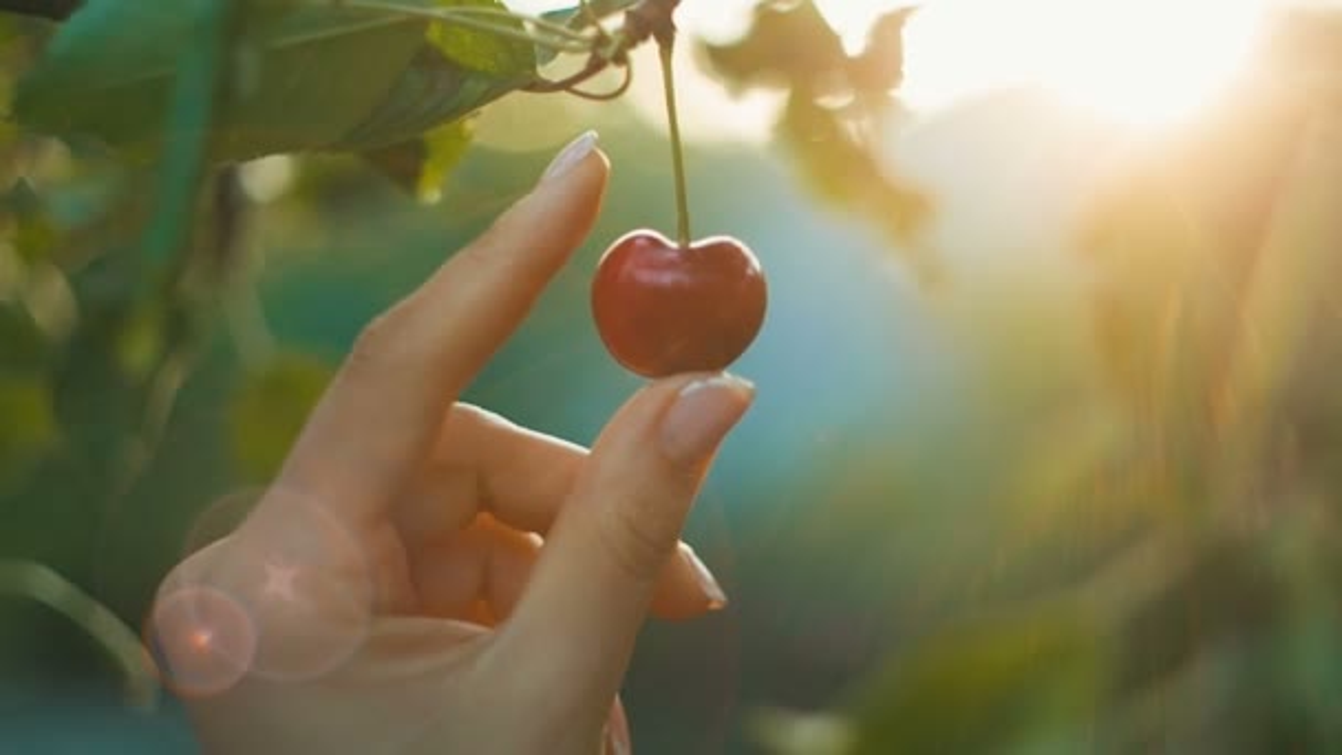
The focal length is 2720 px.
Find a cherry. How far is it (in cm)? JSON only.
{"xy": [676, 281], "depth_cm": 39.2}
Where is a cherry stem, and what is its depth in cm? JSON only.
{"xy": [676, 140], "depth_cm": 37.5}
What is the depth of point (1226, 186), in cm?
46.8
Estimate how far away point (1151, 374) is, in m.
0.471
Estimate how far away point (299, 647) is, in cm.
37.9
